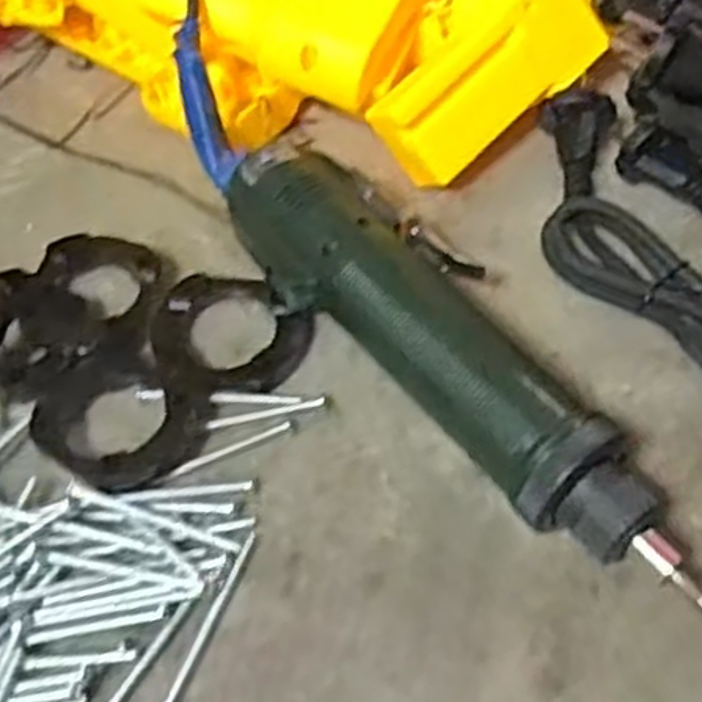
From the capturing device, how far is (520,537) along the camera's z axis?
344 mm

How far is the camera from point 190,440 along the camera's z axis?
1.195 ft

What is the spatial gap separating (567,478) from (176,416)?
5.51 inches

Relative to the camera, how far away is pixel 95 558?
33.7 cm

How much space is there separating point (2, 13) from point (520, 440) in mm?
325

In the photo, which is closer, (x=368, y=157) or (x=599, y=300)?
(x=599, y=300)

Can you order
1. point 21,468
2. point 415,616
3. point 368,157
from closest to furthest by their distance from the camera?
point 415,616 < point 21,468 < point 368,157

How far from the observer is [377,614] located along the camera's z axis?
13.10 inches

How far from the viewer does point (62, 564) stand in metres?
0.338

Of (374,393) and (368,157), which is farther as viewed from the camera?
(368,157)

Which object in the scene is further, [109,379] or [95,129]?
[95,129]

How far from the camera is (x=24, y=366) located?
38.6cm

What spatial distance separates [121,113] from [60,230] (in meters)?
0.074

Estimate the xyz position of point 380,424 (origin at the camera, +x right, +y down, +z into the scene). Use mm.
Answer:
(11, 27, 373)

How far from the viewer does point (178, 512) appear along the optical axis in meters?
0.349

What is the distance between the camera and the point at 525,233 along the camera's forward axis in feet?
1.371

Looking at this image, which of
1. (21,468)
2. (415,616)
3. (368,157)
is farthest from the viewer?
(368,157)

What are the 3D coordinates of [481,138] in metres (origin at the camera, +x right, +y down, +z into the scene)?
(0.055, -0.090, 0.419)

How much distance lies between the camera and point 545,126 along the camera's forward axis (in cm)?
44.3

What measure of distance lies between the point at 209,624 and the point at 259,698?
0.094 ft

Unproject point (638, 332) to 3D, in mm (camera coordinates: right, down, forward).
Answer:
(111, -8, 387)

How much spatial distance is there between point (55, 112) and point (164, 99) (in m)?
0.062

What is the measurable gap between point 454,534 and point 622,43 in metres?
0.228
